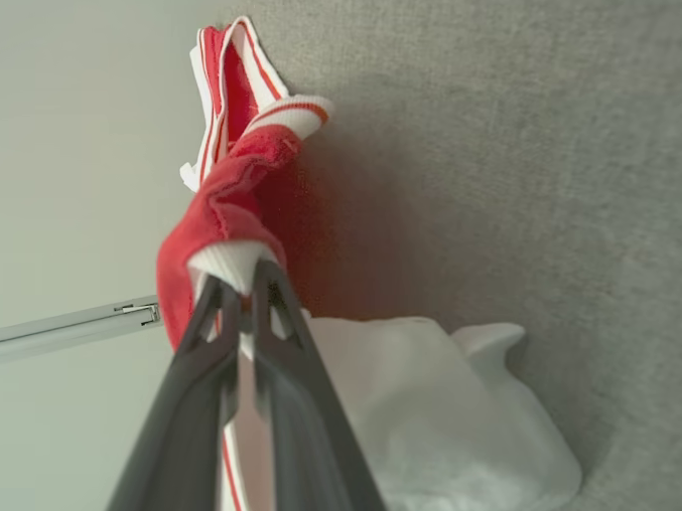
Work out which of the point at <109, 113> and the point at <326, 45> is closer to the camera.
the point at <326, 45>

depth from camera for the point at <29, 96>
563 mm

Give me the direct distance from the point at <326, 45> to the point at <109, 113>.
570 mm

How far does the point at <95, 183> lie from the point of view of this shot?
664 mm

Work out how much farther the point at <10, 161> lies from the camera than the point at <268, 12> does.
385 mm

